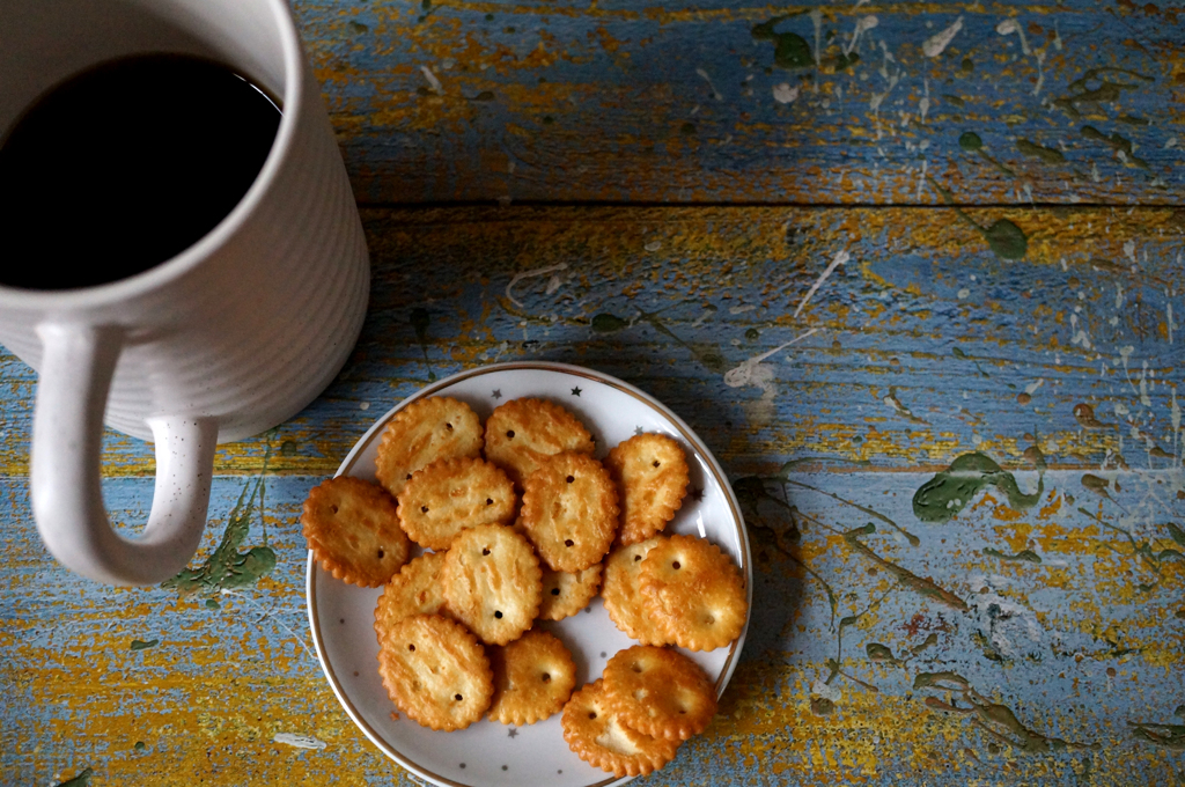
Relative to the camera, the mug handle sits at a depth of 0.291 m.
Of the spot at pixel (102, 561) and the cracker with holes @ (492, 582), the camera is farther from the cracker with holes @ (492, 582).
Of the pair the spot at pixel (87, 440) and the spot at pixel (332, 406), the one farther out is the spot at pixel (332, 406).
Between the spot at pixel (866, 622) and the spot at pixel (102, 561), the distance is 0.255 m.
A string stretched from the cracker with holes @ (492, 582) to the mug handle @ (82, 458) would measure 0.149 m.
The distance from the camera to the spot at pixel (866, 622) is 0.424 m.
